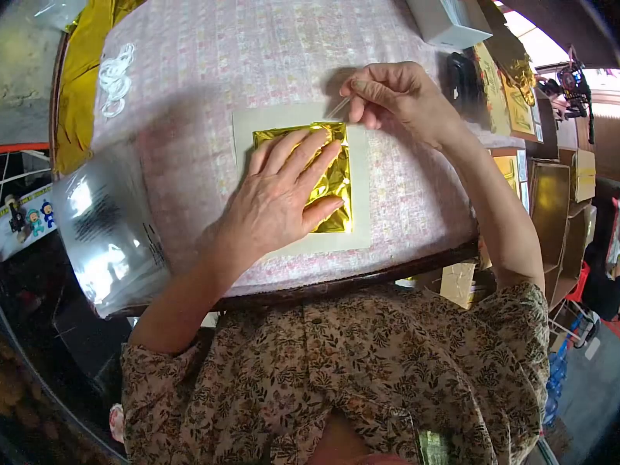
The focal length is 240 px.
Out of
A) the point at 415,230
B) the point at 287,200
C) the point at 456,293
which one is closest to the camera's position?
the point at 287,200

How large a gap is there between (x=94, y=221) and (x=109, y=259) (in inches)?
2.54

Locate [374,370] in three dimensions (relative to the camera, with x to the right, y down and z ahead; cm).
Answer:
(7.0, 14.6, 21.8)

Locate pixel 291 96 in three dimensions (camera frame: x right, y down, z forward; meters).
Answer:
(-0.022, -0.170, 0.266)

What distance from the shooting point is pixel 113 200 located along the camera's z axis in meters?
0.256

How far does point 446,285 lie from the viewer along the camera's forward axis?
96.5 centimetres

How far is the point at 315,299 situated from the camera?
12.86 inches

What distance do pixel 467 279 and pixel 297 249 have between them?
3.137 ft

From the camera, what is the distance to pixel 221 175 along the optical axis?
0.928ft

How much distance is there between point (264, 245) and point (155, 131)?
0.714 ft

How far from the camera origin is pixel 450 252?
335mm

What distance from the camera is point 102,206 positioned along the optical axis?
0.253 m

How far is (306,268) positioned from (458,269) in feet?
2.913

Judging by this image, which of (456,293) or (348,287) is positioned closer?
(348,287)

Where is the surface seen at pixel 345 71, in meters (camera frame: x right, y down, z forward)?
(0.050, -0.211, 0.261)

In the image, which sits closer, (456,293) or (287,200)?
(287,200)

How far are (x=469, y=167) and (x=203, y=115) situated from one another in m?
0.320

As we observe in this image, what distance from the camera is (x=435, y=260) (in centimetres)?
33.7

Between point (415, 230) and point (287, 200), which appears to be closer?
point (287, 200)

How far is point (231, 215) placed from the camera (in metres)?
0.276

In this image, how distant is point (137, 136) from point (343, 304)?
37.3cm

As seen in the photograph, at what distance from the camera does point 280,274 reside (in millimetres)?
316

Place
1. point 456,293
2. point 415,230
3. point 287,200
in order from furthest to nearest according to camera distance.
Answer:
1. point 456,293
2. point 415,230
3. point 287,200
